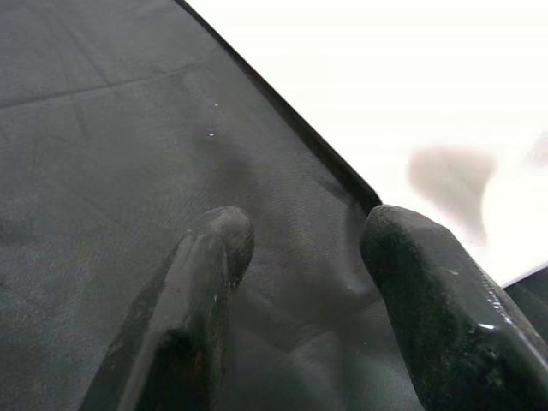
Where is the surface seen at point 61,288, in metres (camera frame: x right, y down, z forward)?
(-0.078, 0.030, 0.125)

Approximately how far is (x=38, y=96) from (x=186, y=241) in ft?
0.566

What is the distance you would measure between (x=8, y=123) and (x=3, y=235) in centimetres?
7.2

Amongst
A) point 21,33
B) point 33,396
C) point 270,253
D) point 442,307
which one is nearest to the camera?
point 442,307

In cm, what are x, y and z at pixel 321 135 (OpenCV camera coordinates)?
(2.3, -3.6, 18.4)

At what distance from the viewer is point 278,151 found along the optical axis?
173mm

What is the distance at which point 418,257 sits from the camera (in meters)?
0.069

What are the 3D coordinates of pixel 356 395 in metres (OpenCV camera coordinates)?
(0.025, 0.061, 0.110)

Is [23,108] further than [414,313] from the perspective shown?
Yes

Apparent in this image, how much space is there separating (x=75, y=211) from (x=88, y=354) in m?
0.063

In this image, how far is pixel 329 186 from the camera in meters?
0.161

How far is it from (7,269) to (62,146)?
6.9cm

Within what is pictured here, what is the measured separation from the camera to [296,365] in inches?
4.64

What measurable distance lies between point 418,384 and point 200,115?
165 mm

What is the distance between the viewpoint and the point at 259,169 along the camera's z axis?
164mm

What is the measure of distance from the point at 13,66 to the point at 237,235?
208 mm

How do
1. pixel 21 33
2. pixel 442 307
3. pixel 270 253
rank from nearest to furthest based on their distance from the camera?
pixel 442 307
pixel 270 253
pixel 21 33

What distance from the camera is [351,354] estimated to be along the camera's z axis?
0.388 feet

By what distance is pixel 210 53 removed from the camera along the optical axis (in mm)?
233

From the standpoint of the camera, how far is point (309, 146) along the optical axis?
0.601ft

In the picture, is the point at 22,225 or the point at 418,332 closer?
the point at 418,332

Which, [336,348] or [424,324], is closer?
[424,324]

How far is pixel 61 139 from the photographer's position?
0.173 metres
